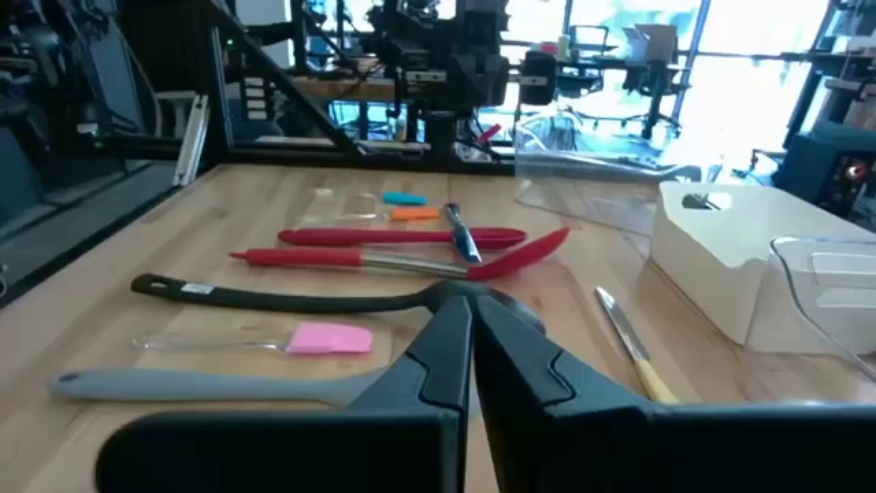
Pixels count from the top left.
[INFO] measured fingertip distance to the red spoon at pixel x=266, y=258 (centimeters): 36.7
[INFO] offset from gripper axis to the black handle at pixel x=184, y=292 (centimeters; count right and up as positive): -22.5, -11.4
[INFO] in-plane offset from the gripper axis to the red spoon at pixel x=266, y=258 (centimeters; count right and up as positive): -17.6, -10.8
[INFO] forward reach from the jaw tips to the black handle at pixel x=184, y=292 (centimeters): 24.2
